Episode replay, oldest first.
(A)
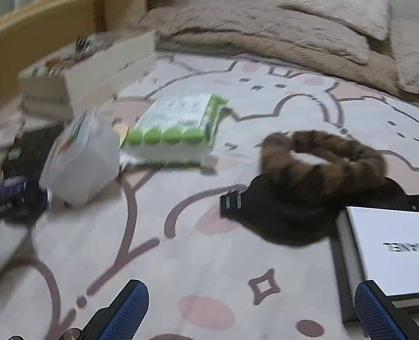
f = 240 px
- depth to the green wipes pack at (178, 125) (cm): 31
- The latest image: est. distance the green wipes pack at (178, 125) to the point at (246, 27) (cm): 54
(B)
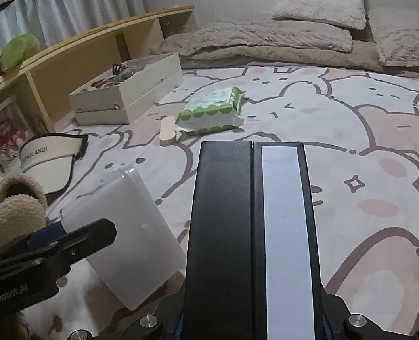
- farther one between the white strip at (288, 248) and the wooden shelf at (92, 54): wooden shelf
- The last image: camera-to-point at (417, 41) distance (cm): 54
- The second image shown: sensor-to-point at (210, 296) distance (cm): 8
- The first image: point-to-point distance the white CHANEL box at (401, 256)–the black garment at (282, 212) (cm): 12
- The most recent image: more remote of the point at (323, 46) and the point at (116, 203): point at (323, 46)
